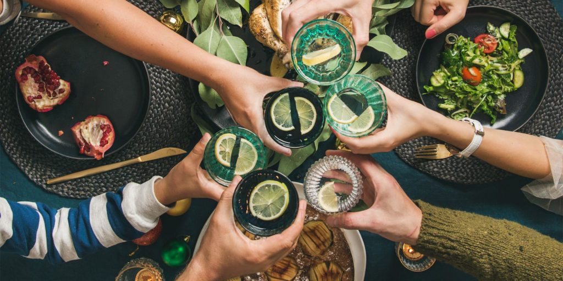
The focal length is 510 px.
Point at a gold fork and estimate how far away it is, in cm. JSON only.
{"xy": [435, 151], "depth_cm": 85.1}
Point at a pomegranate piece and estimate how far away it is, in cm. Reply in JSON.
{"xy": [41, 84], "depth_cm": 83.9}
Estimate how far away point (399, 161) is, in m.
0.919
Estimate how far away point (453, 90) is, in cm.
87.4
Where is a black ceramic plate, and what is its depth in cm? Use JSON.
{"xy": [88, 91], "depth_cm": 87.1}
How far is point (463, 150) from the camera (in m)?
0.821
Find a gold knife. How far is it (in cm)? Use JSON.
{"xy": [120, 164], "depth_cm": 86.1}
